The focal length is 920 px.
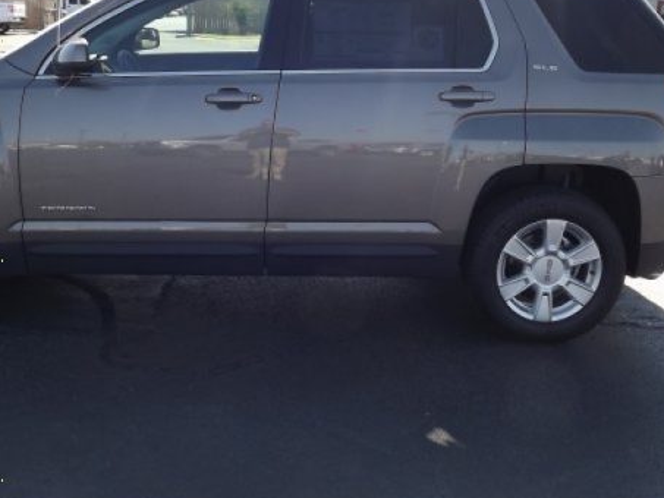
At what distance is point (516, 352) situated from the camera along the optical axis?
16.1ft

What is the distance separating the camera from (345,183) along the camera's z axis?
4.67 metres

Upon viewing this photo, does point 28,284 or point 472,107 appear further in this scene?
point 28,284

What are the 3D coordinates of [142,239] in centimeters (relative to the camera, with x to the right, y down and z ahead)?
(-98, -5, 469)

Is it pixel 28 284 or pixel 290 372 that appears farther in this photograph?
pixel 28 284

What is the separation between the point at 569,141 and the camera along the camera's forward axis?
4757 millimetres

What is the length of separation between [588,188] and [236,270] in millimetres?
2039

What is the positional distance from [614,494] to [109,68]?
3.07 meters

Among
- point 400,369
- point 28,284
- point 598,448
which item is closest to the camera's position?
point 598,448

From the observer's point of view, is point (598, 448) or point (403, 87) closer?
point (598, 448)

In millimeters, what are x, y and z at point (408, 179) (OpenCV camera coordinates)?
(387, -357, 4684)

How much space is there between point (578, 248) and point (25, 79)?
3006 mm

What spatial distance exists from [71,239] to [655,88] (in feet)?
10.3

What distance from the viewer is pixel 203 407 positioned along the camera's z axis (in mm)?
4051

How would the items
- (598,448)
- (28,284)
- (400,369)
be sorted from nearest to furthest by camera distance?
(598,448) < (400,369) < (28,284)

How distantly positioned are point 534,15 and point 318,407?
2.33m

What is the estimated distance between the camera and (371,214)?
4.73 metres

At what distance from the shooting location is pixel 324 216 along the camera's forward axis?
4728 mm

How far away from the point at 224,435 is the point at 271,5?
7.35ft

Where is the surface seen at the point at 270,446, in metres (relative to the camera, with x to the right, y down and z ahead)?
(-0.25, 0.79, 3.75)

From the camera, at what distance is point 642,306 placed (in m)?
5.78

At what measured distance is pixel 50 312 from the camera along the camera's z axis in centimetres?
514

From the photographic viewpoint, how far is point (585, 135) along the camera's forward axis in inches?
188
